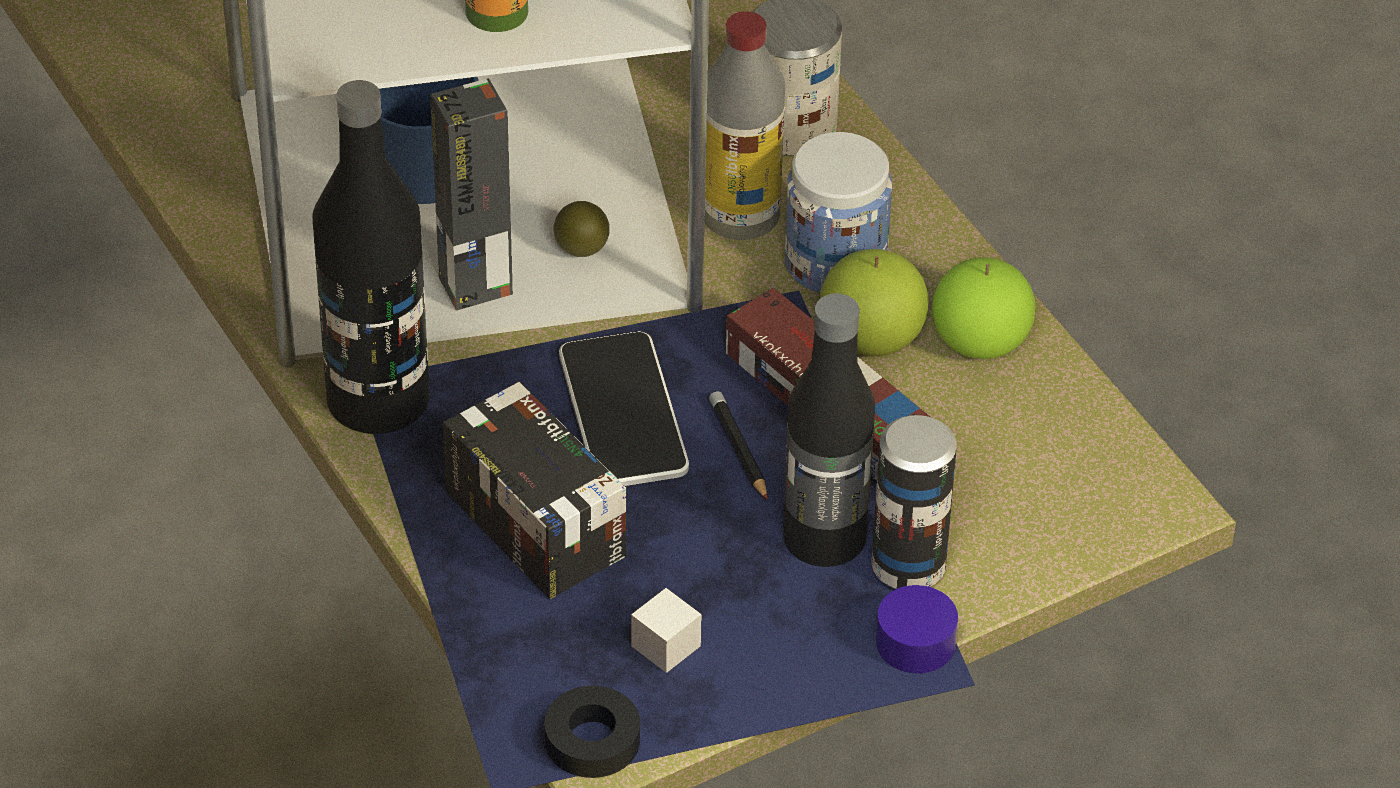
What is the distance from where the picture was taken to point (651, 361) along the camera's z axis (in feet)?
9.738

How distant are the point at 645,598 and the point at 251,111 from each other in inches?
23.19

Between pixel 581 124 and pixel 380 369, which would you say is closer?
pixel 380 369

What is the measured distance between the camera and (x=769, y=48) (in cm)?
306.0

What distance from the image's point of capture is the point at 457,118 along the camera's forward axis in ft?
9.427

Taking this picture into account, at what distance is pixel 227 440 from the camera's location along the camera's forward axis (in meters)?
3.961

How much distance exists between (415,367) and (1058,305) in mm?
1342

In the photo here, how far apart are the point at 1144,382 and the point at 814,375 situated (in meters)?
1.356

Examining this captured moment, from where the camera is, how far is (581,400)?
294.0 centimetres

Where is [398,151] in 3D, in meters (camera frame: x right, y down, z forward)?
(-0.229, -0.185, 3.036)

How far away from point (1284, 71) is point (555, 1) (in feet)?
5.505

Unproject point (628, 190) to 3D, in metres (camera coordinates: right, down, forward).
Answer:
(-0.056, -0.158, 3.099)

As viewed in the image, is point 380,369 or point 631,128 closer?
point 380,369

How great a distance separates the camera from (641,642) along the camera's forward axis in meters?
2.776

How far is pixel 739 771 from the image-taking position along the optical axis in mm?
3685

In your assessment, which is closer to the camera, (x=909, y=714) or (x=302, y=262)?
(x=302, y=262)

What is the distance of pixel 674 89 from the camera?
3.187m

